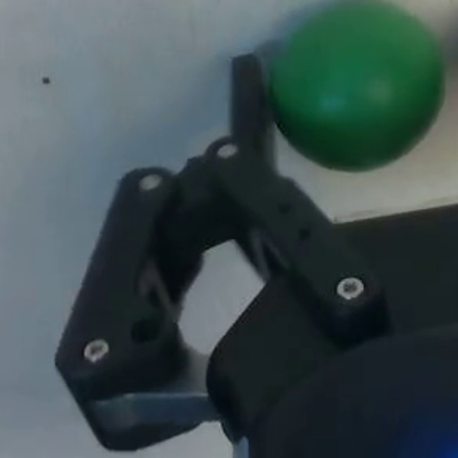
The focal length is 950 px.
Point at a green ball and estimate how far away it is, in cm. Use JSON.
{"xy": [358, 82], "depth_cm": 22.4}
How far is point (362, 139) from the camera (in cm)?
23.1
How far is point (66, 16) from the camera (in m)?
0.253
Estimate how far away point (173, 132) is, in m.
0.280
